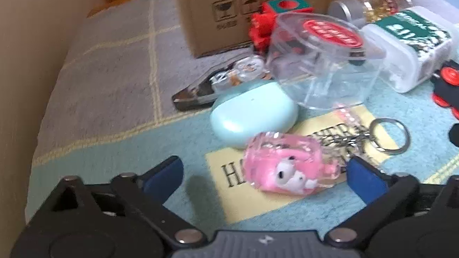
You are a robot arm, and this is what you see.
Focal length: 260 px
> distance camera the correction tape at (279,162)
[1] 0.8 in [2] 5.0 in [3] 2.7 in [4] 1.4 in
[2] 5.0 in
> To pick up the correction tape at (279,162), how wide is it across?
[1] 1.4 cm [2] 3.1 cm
[2] 3.1 cm
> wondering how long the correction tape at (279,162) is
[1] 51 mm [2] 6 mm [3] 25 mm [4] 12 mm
[1] 51 mm
